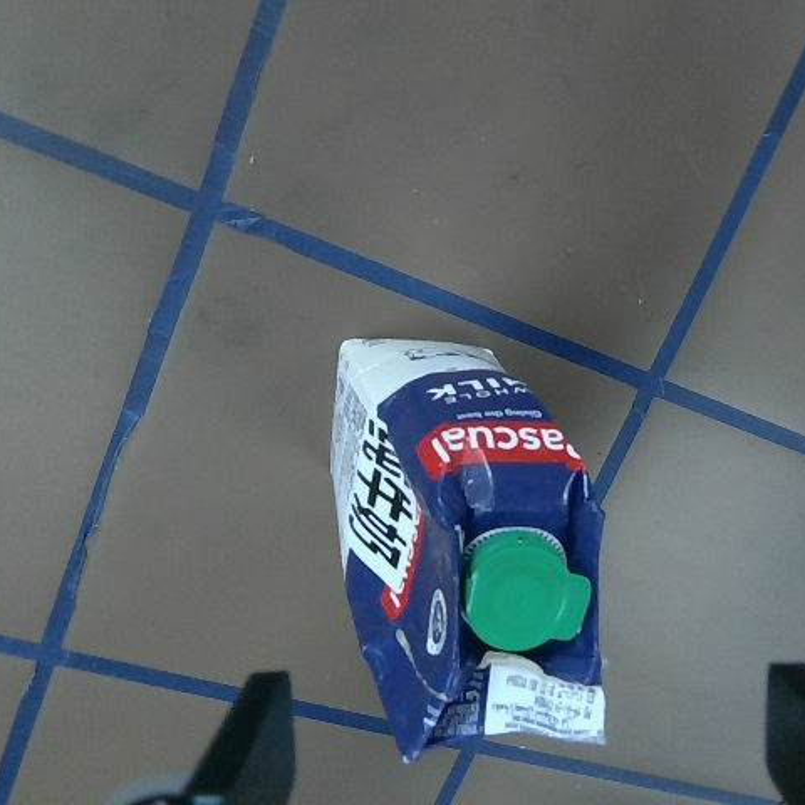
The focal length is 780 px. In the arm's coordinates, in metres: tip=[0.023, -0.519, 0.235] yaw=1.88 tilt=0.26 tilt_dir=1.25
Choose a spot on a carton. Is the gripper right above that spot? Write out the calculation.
Carton: pixel (473, 564)
Spot straight below the gripper: (472, 573)
Error right in the image ~ 0.001 m
Error up in the image ~ 0.001 m
Image right, in the arm's axes = (cos(yaw), sin(yaw)) = (cos(1.88), sin(1.88)) = (-0.304, 0.953)
Image up, in the arm's axes = (-sin(yaw), cos(yaw)) = (-0.953, -0.304)
Move = error right * image right + error up * image up = 0.001 * (-0.304, 0.953) + 0.001 * (-0.953, -0.304) = (-0.001, 0.001) m
Goal = tip + move = (0.023, -0.519) + (-0.001, 0.001) = (0.022, -0.518) m
Length of the move = sqrt((-0.001)**2 + 0.001**2) = 0.001 m
Lined up (within 0.02 m)? 0.001 < 0.02, so yes
